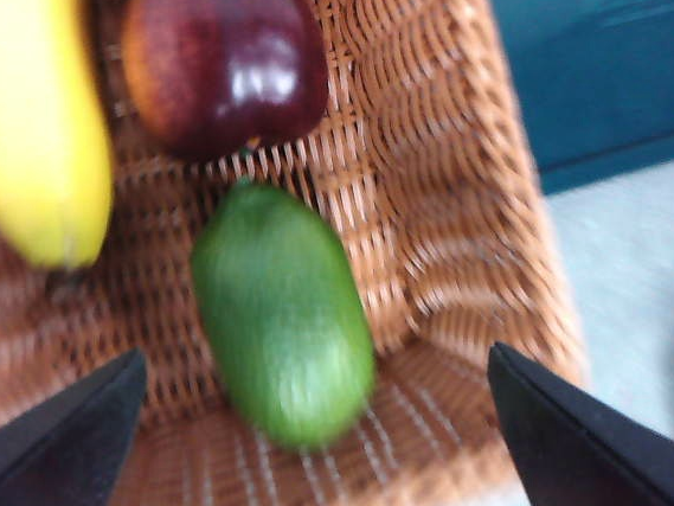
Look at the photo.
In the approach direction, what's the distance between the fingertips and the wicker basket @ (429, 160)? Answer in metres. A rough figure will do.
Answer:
~0.08 metres.
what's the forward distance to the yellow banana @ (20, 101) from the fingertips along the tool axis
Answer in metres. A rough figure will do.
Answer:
~0.06 metres.
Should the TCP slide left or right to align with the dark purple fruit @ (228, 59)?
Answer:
Left.
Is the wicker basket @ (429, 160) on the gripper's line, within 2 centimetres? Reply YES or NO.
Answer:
NO.
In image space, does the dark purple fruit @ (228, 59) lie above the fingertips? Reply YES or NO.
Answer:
YES.
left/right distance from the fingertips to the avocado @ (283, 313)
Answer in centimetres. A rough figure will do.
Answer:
Left by 1 centimetre.
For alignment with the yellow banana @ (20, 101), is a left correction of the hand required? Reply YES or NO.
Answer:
YES.
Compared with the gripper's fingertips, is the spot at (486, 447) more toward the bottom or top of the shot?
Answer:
The spot at (486, 447) is closer to the bottom edge than the gripper's fingertips.
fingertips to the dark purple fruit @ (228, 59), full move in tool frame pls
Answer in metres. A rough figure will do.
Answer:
The gripper should go 0.03 metres to the left, 0.06 metres up and 0.06 metres forward.
